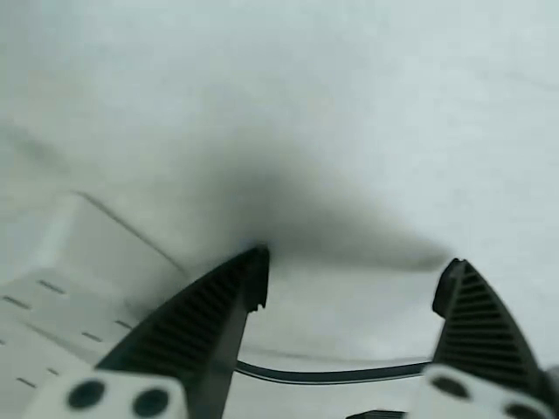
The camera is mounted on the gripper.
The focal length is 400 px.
range the table at 349,105 to the spot at pixel 389,40: 0.017 m
the table at 349,105 z distance from camera: 0.094 m
3D dist the spot at pixel 367,232 to the spot at pixel 114,161: 0.079 m
the spot at pixel 127,257 distance to camera: 0.121 m
the spot at pixel 367,232 camera range: 0.128 m
